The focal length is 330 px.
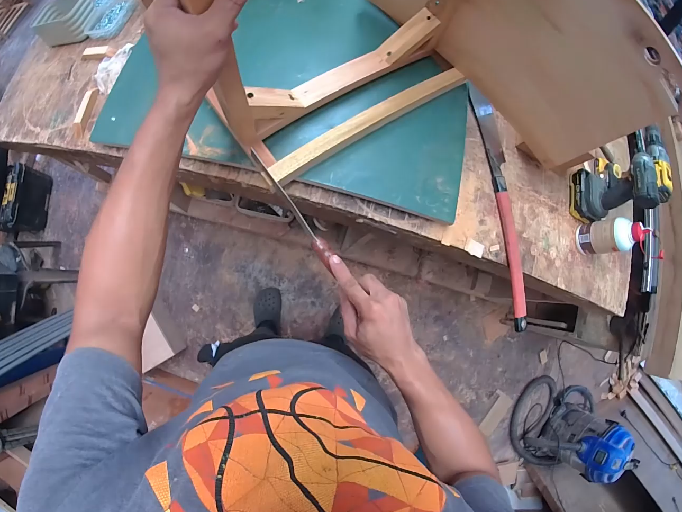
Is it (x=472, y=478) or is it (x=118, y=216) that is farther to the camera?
(x=472, y=478)

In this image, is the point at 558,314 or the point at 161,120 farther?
the point at 558,314

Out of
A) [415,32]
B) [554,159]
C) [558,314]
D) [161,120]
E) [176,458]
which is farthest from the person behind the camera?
[558,314]

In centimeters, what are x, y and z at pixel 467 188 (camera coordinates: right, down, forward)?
(24.0, -12.8, 57.5)

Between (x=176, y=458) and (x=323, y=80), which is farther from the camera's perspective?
(x=323, y=80)

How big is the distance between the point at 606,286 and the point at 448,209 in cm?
54.1

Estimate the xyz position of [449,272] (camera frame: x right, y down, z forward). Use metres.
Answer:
(0.407, 0.059, 1.175)

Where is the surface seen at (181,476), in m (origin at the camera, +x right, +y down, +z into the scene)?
(-0.097, 0.139, 0.153)

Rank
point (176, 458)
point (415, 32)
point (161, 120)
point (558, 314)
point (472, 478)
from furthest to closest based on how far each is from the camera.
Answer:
point (558, 314), point (415, 32), point (472, 478), point (161, 120), point (176, 458)

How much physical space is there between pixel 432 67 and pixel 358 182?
29.1cm

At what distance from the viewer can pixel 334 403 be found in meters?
0.335

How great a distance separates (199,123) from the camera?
0.471m

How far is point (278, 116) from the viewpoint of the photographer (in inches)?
17.06

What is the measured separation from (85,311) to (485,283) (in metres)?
1.253

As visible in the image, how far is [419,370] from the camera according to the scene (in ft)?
1.281

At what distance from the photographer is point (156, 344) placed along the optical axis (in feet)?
3.483

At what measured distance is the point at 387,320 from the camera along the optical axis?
38.7 cm

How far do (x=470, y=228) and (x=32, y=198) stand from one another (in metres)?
1.771

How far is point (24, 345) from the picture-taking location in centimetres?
71.1

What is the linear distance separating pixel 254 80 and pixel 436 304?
1.232m

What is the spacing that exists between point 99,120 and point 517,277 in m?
0.851

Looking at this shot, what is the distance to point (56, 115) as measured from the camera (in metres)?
0.464

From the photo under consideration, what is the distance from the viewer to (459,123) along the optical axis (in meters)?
0.534
